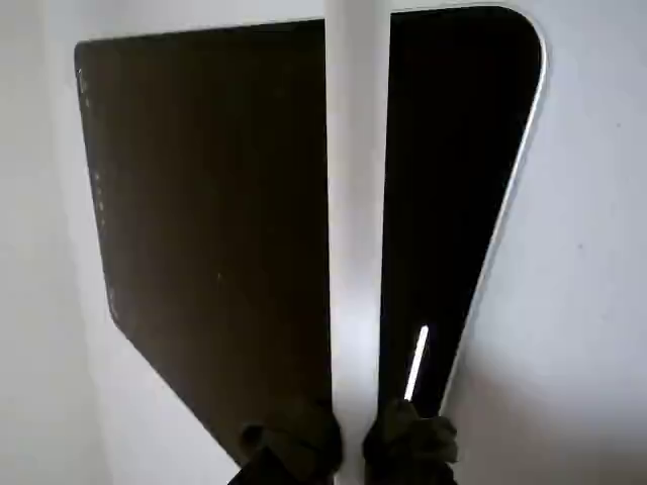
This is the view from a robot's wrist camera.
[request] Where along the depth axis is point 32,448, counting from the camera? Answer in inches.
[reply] It's roughly 15.6 inches from the lens.
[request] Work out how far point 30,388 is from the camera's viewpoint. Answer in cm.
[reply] I'd estimate 37.9 centimeters.
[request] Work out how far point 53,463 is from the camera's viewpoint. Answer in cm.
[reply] Around 41.4 centimeters.
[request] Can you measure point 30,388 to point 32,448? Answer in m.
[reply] The distance is about 0.078 meters.
